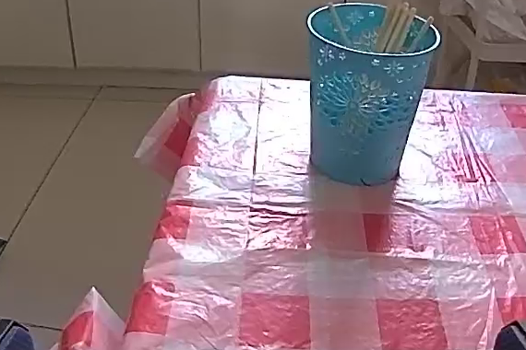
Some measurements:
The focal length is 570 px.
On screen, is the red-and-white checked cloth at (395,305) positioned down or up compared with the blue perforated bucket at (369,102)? down
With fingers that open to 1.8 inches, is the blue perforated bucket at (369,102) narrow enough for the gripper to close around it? no
